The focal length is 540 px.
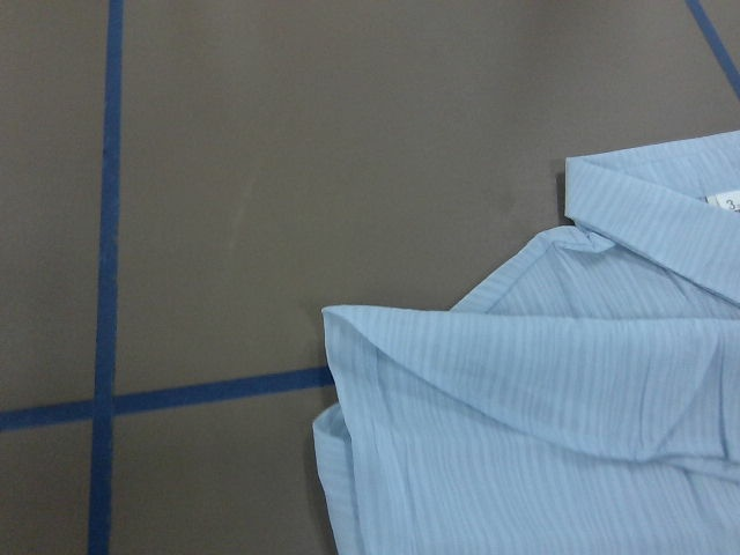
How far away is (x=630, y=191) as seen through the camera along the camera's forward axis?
0.309m

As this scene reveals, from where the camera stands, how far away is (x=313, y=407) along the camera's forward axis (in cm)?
26.1

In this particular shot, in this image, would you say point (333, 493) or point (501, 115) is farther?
point (501, 115)

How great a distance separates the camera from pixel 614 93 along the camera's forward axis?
34.3 cm

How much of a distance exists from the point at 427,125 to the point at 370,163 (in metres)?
0.045

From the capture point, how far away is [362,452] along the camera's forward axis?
0.815ft

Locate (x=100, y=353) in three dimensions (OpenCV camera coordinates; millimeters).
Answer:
(-135, 36, 268)

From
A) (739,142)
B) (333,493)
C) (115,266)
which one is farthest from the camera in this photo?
(739,142)

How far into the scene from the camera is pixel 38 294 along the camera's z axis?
10.94 inches

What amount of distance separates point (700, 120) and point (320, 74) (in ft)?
0.790

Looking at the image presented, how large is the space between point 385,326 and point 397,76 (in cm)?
17.3

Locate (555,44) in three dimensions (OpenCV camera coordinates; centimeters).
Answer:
(12.3, -15.7, 35.8)

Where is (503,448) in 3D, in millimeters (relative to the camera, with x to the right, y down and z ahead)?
(63, 79, 255)

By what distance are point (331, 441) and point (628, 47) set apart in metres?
0.318

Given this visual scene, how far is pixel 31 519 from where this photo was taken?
0.238 m

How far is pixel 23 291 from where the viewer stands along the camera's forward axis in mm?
278

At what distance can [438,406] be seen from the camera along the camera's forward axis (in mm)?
259

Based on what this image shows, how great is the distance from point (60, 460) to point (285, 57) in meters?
0.263

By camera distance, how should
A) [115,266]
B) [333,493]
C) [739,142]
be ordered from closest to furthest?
[333,493] < [115,266] < [739,142]

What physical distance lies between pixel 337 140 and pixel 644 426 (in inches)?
8.87

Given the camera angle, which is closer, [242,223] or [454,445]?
[454,445]

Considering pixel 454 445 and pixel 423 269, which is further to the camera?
pixel 423 269

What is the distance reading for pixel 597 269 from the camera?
294 millimetres
